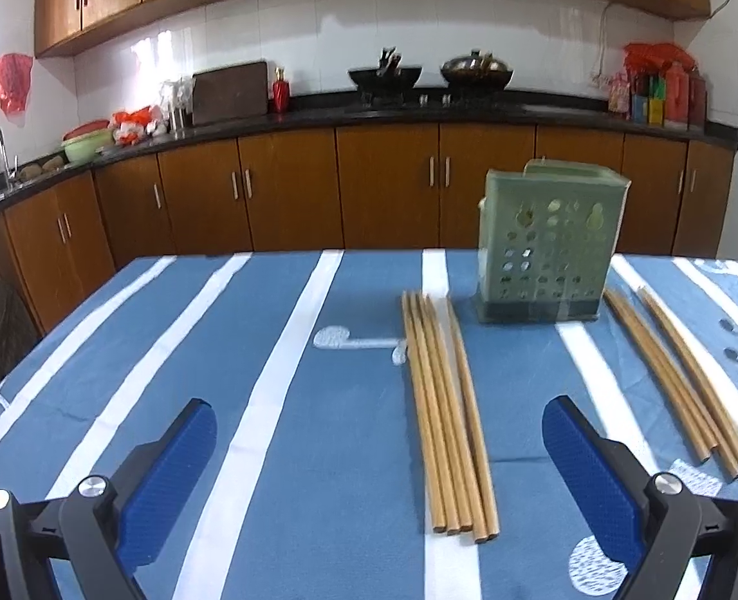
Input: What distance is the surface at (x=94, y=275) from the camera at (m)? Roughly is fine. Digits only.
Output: 1.51
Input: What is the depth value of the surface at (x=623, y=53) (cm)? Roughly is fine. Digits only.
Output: 155
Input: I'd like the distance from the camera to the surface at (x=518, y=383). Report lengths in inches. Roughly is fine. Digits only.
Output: 12
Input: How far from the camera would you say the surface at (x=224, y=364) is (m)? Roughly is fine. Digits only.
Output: 0.33
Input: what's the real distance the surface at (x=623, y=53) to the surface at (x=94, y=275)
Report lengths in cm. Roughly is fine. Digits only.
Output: 297
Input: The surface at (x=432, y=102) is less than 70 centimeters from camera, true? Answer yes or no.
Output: No.
